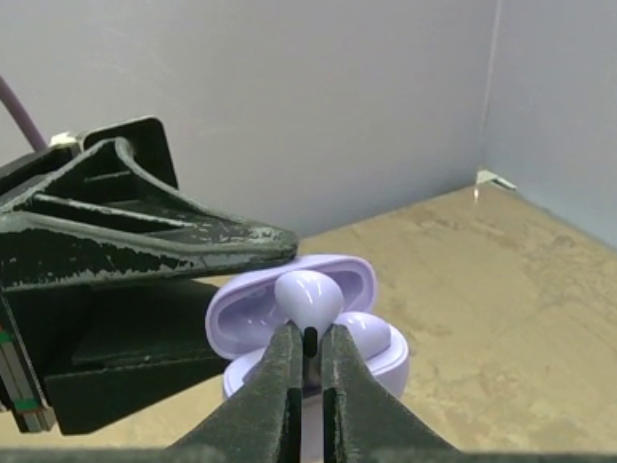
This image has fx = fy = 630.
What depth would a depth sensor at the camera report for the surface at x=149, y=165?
0.299 meters
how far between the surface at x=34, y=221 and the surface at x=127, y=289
0.052 meters
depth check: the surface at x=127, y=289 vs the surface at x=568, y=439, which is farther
the surface at x=568, y=439
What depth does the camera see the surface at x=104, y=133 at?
0.282 meters
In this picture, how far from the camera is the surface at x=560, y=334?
0.528 meters
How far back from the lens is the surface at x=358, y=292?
0.167 meters
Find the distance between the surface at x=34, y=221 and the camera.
0.164 meters
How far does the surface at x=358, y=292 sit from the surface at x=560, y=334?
0.420 meters
